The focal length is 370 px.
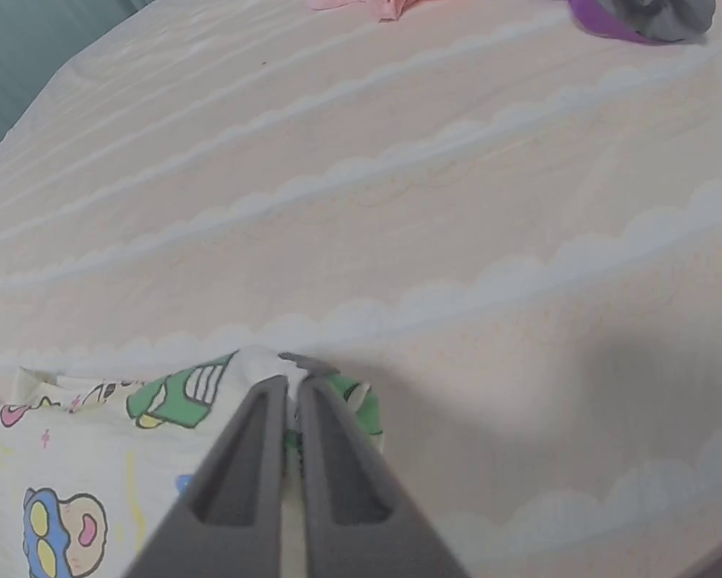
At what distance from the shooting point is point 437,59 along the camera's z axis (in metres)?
0.20

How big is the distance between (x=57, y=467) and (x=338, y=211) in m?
0.16

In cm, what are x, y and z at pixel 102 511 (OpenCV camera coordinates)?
(-8.1, 8.2, 10.5)

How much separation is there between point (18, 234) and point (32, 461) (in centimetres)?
32.0

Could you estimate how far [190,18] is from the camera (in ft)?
1.53

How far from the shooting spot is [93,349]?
183 millimetres

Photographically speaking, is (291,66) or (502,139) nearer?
(502,139)

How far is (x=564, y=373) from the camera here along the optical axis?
0.383ft

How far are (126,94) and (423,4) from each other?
392mm

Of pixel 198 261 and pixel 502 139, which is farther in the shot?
pixel 198 261

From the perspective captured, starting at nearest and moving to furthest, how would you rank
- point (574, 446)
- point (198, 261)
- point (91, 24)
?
point (574, 446) < point (198, 261) < point (91, 24)

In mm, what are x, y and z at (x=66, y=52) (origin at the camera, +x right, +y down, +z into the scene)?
(-1304, -1001, 1112)

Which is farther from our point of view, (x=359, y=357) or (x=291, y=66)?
(x=291, y=66)

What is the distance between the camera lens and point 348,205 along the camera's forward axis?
17.4 centimetres

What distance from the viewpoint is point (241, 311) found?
166mm

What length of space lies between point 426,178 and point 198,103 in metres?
0.24

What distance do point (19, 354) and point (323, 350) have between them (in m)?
0.23

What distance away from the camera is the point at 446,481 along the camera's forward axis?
4.51 inches

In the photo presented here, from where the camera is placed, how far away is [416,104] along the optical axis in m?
0.19

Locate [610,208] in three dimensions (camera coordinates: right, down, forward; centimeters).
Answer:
(9.5, -2.5, 13.2)

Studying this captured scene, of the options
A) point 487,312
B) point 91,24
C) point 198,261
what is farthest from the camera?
point 91,24

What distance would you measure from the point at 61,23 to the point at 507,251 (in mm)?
1877

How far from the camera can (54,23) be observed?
0.98 meters
